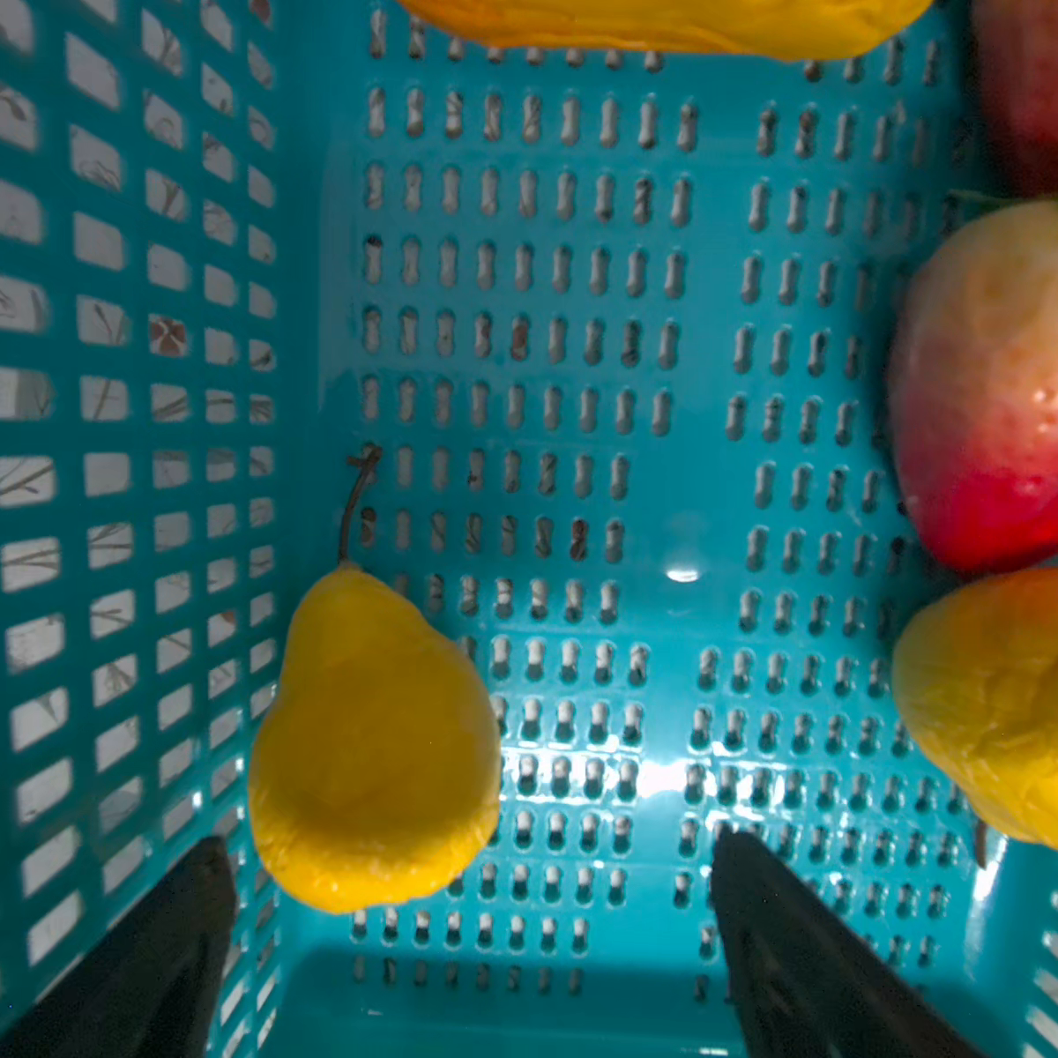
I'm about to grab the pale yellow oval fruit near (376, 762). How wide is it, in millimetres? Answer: 47 mm
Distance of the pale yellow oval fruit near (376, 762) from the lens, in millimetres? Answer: 109 mm
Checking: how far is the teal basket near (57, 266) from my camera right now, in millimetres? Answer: 81 mm
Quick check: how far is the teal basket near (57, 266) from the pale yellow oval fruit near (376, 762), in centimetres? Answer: 8.8 cm
